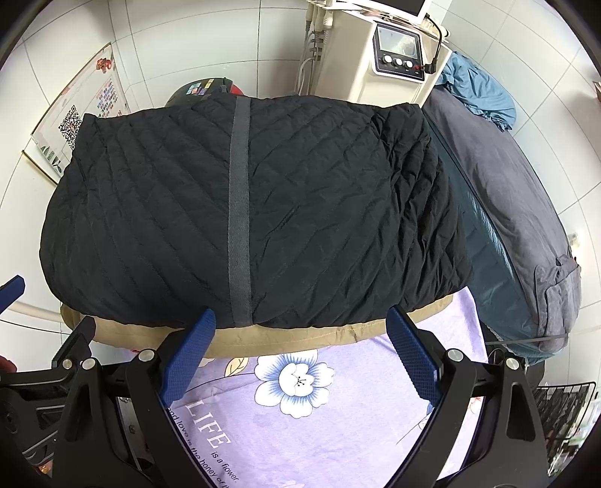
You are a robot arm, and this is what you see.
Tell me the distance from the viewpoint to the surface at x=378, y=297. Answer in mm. Around 191 millimetres.
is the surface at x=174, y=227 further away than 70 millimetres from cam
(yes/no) Yes.
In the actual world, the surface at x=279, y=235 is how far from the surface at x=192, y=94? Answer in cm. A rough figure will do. About 96 centimetres apart.
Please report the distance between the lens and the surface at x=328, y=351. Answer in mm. Looks like 365 millimetres.
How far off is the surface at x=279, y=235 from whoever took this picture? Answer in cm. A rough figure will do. It's about 17 centimetres away.
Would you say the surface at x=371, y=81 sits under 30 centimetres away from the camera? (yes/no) No.
